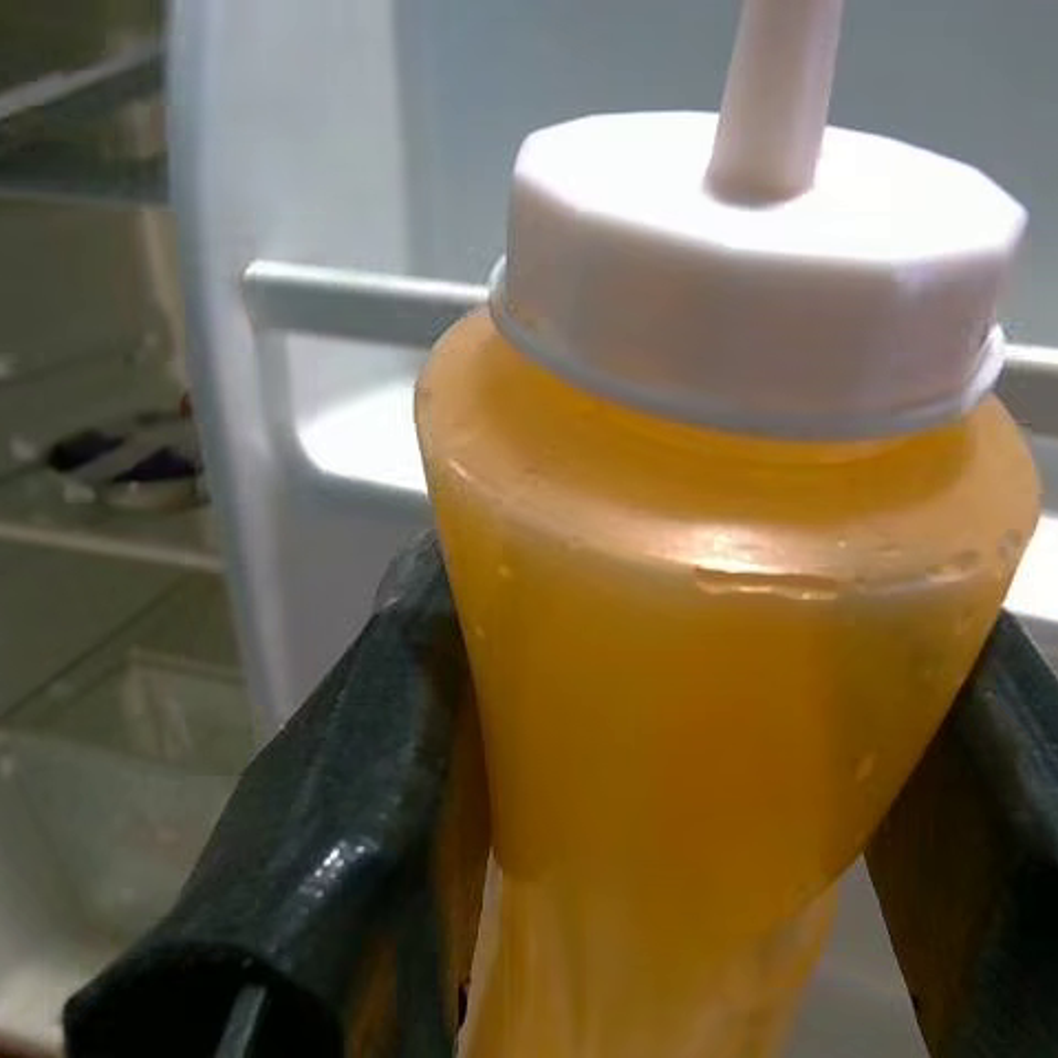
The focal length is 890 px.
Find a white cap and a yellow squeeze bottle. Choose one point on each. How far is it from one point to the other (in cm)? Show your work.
White cap: pixel (763, 270), depth ≈ 5.3 cm
Yellow squeeze bottle: pixel (732, 486), depth ≈ 5.6 cm
Gap across the image ≈ 1.3 cm
Depth gap = 5.6 − 5.3 = 0.3 cm
Distance = √(gap across the image² + depth gap²) = √(1.3² + 0.3²) = 1.3 cm
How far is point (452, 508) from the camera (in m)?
0.06
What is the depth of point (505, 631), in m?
0.06
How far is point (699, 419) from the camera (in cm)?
5.6
